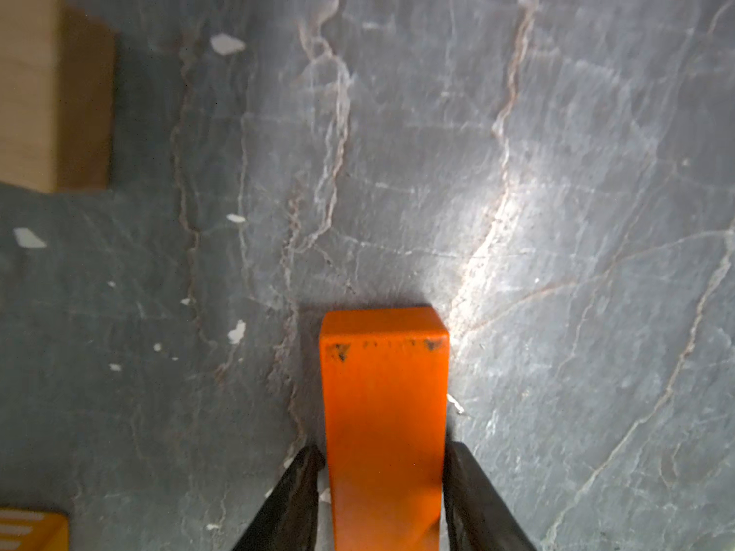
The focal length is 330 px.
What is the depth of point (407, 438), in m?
0.078
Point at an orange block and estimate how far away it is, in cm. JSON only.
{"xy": [384, 350], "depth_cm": 7.1}
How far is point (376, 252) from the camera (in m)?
0.079
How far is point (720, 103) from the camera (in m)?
0.077
